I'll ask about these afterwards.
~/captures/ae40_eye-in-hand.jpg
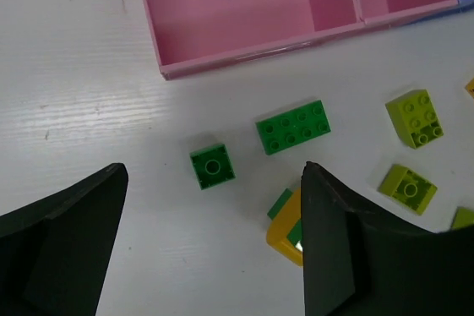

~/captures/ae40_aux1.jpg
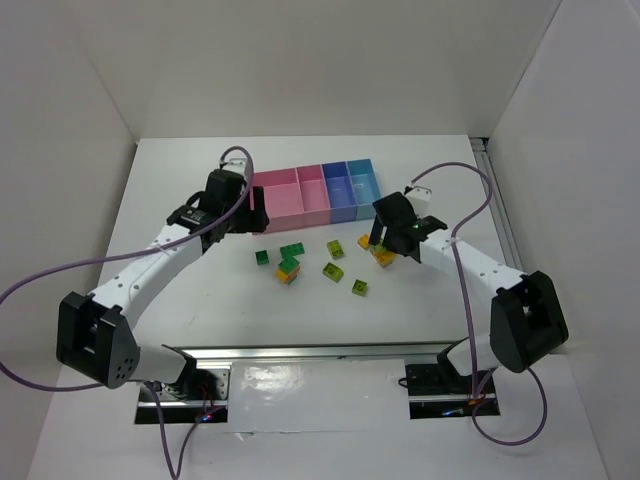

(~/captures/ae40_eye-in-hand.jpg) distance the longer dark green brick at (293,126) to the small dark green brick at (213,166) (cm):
8
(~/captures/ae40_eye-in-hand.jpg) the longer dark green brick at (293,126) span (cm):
6
